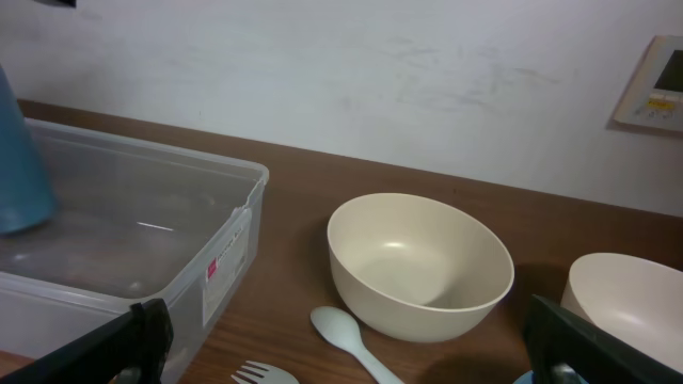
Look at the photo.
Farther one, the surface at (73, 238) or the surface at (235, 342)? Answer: surface at (73, 238)
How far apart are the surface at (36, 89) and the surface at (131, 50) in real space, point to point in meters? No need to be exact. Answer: 0.24
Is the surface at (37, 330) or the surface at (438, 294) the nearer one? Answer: surface at (37, 330)
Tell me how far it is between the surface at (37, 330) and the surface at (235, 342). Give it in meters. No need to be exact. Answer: 0.13
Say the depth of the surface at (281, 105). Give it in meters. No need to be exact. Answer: 0.62
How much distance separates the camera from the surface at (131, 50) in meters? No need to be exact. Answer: 0.61
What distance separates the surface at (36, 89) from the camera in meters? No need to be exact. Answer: 0.68
